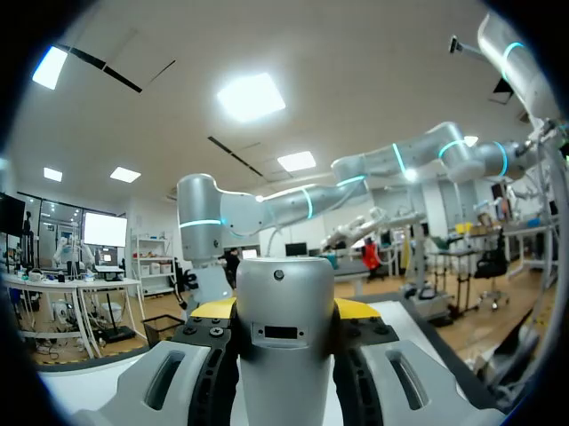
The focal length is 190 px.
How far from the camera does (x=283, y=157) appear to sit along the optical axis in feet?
10.610

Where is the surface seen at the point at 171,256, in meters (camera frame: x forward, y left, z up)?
(4.394, 3.240, -1.004)

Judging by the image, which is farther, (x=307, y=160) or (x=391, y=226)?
(x=307, y=160)

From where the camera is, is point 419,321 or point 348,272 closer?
point 419,321

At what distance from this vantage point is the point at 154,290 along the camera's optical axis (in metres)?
3.459

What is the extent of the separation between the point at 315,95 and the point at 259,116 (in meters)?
0.757

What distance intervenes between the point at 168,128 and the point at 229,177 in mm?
1943

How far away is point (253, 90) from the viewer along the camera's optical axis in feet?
5.142

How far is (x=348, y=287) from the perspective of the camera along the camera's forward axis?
137.09 inches

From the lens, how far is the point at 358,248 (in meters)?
4.545

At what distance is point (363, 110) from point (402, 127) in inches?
33.86

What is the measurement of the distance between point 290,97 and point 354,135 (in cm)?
132.4

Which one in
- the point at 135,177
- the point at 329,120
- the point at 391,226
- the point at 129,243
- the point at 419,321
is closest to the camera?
the point at 419,321

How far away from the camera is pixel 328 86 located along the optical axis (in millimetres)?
1687

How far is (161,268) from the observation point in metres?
3.908

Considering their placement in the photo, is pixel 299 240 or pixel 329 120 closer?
pixel 329 120

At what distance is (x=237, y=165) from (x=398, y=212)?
2.791 m

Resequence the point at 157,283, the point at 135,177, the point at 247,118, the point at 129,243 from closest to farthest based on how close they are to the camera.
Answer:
the point at 247,118, the point at 135,177, the point at 129,243, the point at 157,283

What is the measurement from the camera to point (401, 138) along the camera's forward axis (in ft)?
8.637

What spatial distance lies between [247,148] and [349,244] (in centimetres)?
218.1

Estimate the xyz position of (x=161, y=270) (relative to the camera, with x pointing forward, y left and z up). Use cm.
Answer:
(389.7, 326.2, -129.7)

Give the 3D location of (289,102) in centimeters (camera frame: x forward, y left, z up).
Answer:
(193.7, -0.5, 140.0)

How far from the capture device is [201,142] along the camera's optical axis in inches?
95.69
